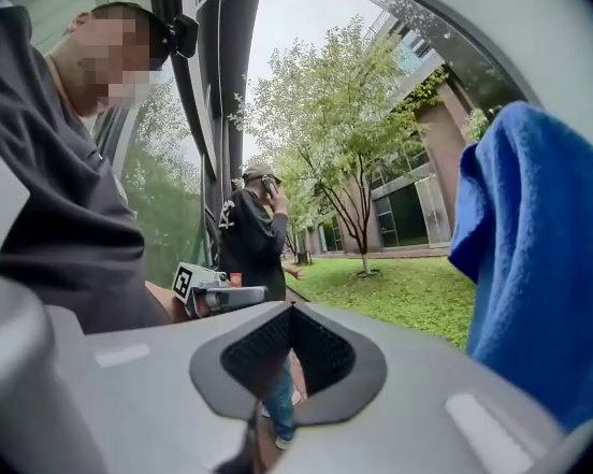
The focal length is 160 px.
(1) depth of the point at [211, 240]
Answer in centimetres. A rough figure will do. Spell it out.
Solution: one hundred ninety-four centimetres
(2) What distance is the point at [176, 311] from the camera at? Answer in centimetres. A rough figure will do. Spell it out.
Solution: twenty-eight centimetres
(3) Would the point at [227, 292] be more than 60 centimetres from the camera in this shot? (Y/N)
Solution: N
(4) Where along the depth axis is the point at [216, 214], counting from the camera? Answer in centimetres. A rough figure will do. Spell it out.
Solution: two hundred fifty-seven centimetres
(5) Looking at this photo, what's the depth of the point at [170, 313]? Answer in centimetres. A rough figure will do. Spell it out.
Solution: twenty-seven centimetres
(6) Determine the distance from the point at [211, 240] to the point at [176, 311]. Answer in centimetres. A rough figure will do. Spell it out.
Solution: one hundred eighty-six centimetres
